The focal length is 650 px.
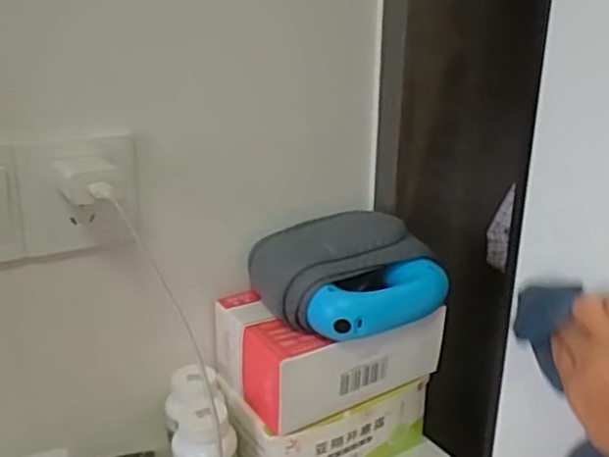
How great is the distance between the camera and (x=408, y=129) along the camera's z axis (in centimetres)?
60.8

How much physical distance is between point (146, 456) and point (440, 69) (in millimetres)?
442

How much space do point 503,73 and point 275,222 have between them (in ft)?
0.897

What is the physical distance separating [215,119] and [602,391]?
1.311ft

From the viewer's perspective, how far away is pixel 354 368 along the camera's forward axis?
556 mm

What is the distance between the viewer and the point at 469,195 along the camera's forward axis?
0.681 metres

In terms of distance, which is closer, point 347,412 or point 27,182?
point 27,182

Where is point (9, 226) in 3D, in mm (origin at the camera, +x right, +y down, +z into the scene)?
(-213, -2, 467)

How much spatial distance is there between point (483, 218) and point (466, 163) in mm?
75

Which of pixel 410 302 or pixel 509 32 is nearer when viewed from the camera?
pixel 410 302

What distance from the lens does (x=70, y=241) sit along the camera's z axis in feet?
1.636

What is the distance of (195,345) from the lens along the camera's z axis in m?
0.595

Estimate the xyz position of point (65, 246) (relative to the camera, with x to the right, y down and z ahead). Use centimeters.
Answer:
(-18.5, 1.4, 49.9)

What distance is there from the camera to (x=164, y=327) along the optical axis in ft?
1.903

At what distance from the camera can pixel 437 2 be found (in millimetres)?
581

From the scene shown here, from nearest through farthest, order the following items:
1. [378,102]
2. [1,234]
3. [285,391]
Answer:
[1,234], [285,391], [378,102]

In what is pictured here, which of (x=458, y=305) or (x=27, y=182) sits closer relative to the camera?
(x=27, y=182)

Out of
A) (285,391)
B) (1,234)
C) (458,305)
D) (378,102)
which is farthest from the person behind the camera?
(458,305)

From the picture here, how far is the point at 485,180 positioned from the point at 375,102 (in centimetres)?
15.4

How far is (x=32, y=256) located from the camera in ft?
1.596

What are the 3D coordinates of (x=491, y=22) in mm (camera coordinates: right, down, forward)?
(180, -198, 621)

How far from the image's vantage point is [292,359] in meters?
0.508

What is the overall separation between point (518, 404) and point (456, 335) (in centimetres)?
17.4
